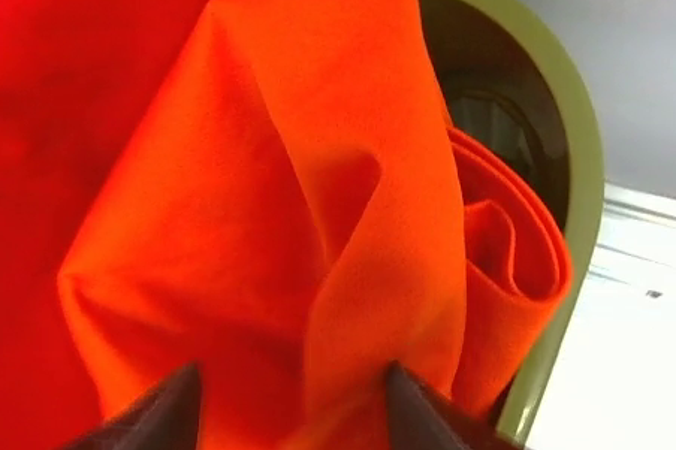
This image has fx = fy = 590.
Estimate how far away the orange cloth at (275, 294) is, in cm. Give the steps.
Real size ≈ 14.1 cm
Edges: (101, 393), (505, 166)
Size in pixels = √((505 - 101)² + (393 - 166)²) = 463 px
Depth = focal length · real size / size in pixels = 590 · 14.1 / 463 = 18.0 cm
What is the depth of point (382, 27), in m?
0.135
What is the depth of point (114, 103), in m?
0.186
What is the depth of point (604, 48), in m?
0.203
